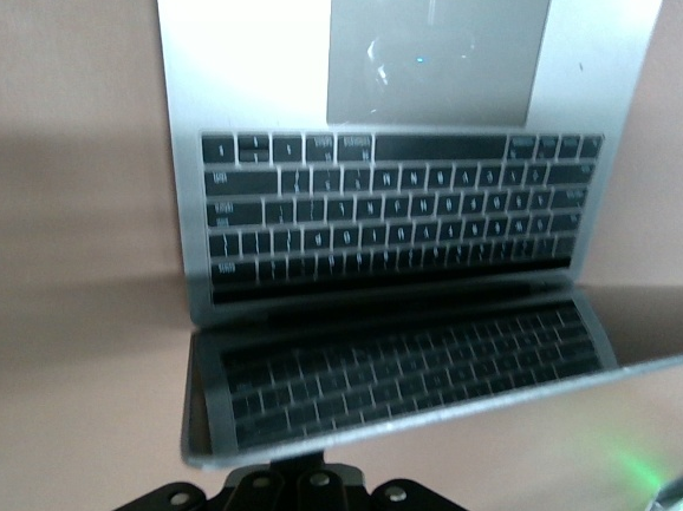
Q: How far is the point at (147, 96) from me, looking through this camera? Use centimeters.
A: 23.5 cm
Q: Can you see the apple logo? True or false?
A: False
